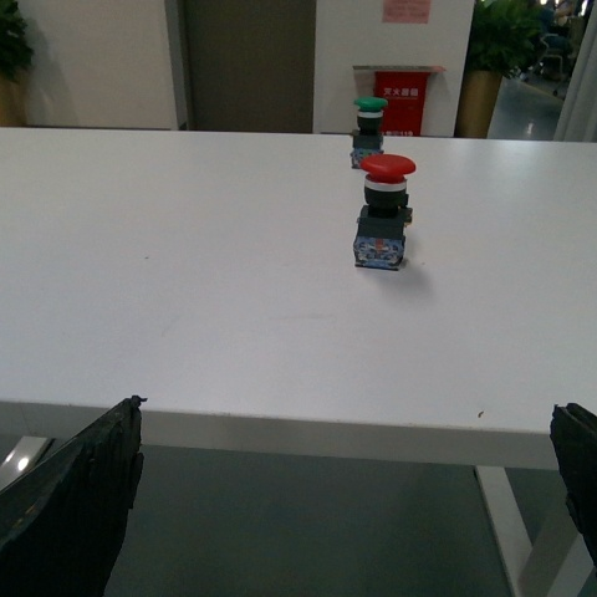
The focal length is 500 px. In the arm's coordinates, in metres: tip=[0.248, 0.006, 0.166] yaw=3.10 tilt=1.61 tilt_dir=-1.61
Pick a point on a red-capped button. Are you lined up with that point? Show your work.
Red-capped button: pixel (384, 212)
Going straight down, the gripper lands: below the image
Gap right in the image ≈ 0.050 m
Gap up in the image ≈ 0.263 m
Image right, in the arm's axes = (cos(yaw), sin(yaw)) = (cos(3.10), sin(3.10)) = (-0.999, 0.042)
Image up, in the arm's axes = (-sin(yaw), cos(yaw)) = (-0.042, -0.999)
Move = gap right · image right + gap up · image up = 0.050 · (-0.999, 0.042) + 0.263 · (-0.042, -0.999) = (-0.061, -0.261) m
Goal = tip + move = (0.248, 0.006) + (-0.061, -0.261) = (0.187, -0.255) m
Length of the move = √((-0.061)² + (-0.261)²) = 0.268 m
Lined up (within 0.02 m)? 0.268 ≥ 0.02, so no
